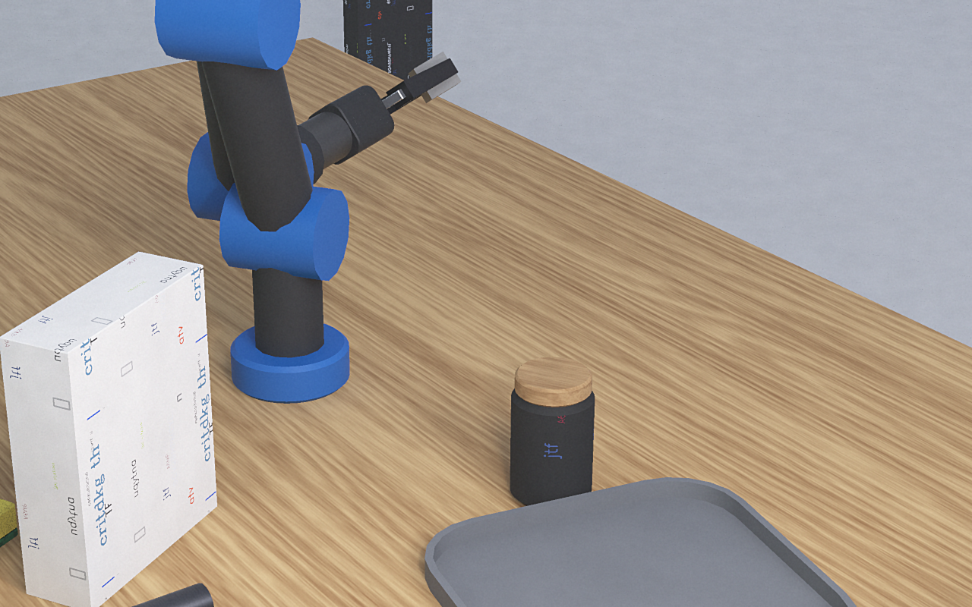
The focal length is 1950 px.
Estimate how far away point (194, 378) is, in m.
1.44
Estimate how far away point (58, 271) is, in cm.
191.2
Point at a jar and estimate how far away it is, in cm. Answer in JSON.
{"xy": [551, 430], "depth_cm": 146.4}
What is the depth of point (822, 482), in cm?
154.5
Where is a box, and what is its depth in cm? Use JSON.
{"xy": [110, 427], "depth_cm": 134.7}
